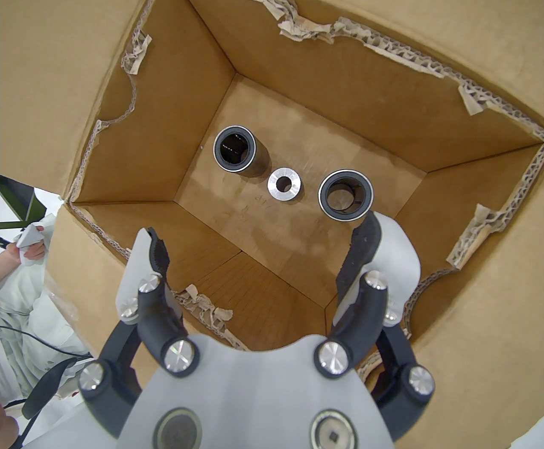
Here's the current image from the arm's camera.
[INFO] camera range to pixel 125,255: 6.8 in.
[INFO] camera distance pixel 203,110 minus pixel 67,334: -8.4 in.
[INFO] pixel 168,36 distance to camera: 6.6 in.
